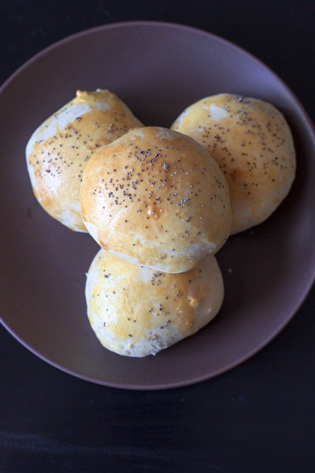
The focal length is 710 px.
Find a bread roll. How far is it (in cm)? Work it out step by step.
Location: (156, 200)
Edge pixels: (88, 162), (226, 238)
Size in pixels = √((226 - 88)² + (238 - 162)²) = 158 px
True size ≈ 9.7 cm
Depth = focal length · true size / size in pixels = 710 · 9.7 / 158 = 43.6 cm
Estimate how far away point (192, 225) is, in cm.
43.4
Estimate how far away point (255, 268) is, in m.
0.53
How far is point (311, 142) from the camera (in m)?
0.52
